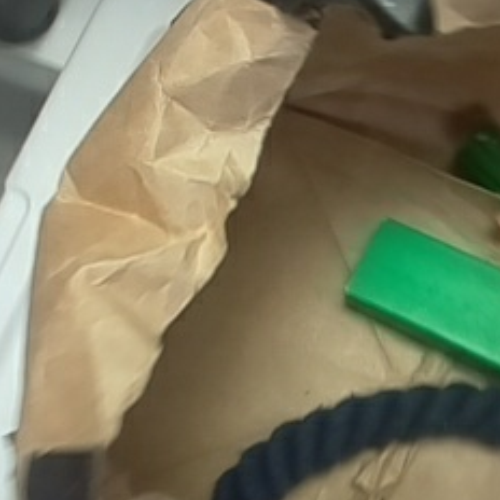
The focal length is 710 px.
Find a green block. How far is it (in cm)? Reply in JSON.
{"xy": [423, 287], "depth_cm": 21.9}
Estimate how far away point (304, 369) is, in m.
0.23
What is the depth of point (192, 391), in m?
0.24
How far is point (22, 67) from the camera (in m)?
0.29
